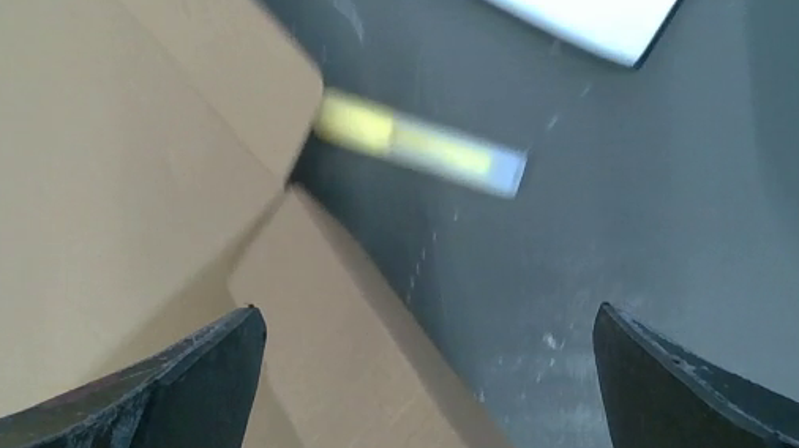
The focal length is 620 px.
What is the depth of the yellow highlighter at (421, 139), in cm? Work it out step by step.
True size ≈ 2.6 cm
Edges: (413, 166), (427, 123)
Size in pixels = √((427 − 413)² + (166 − 123)²) = 45 px
Distance = focal length × true size ÷ size in pixels = 620 × 2.6 ÷ 45 = 35.8 cm
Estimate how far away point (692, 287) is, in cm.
34.2
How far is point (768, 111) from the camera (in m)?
0.344
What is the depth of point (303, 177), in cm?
34.9
